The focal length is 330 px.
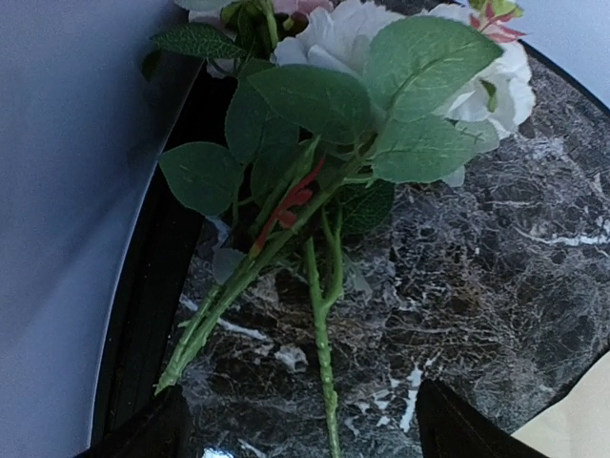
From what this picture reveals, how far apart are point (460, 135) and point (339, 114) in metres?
0.047

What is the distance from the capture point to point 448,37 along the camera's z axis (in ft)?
0.250

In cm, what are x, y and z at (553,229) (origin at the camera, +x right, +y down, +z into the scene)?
(16.6, -0.1, 16.7)

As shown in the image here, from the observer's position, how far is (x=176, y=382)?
145 millimetres

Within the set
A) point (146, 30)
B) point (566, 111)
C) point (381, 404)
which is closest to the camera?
point (146, 30)

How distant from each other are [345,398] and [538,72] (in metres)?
0.255

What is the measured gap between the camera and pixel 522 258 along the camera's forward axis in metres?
0.163

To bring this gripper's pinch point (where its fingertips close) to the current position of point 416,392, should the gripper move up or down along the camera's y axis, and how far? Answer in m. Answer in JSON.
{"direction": "down", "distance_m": 0.033}

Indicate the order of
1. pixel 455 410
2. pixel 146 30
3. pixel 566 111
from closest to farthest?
pixel 455 410 → pixel 146 30 → pixel 566 111

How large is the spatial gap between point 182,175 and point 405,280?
0.119 metres

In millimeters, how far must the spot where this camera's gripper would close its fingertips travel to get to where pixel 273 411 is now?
68

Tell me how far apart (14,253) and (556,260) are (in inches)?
11.17

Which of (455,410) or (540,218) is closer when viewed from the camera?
(455,410)

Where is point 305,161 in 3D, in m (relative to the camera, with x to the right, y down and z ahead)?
(0.003, -0.026, 0.121)

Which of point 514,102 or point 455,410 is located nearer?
point 455,410

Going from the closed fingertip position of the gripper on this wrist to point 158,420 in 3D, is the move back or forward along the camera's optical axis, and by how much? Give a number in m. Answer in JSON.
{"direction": "back", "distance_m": 0.022}

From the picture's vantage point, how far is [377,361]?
0.503 feet

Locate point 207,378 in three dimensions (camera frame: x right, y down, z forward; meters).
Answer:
(-0.044, 0.073, 0.147)

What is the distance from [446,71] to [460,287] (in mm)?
116

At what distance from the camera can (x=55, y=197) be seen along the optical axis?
110mm

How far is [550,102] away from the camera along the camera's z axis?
0.174 m

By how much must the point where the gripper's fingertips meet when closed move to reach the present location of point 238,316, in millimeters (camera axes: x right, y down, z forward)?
(-30, -13, 58)

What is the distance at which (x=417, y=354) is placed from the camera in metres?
0.155

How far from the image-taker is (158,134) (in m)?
0.189

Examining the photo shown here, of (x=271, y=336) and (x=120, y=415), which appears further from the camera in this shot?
(x=120, y=415)

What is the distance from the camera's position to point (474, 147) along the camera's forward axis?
112 mm

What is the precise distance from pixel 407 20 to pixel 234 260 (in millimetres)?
102
